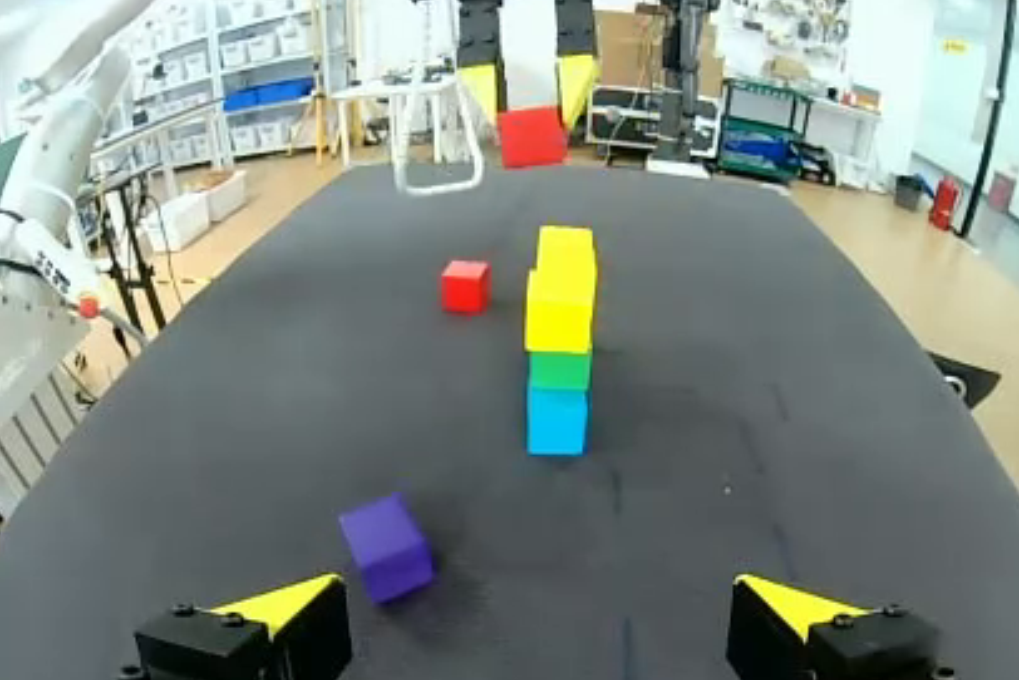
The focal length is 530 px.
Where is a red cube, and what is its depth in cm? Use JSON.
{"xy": [533, 139], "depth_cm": 23.8}
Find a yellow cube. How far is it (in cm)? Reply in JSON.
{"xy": [555, 297], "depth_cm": 24.0}
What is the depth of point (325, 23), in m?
3.109
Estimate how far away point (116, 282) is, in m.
1.226
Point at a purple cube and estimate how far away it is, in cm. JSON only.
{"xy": [387, 548], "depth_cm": 19.5}
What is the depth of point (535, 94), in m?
3.454
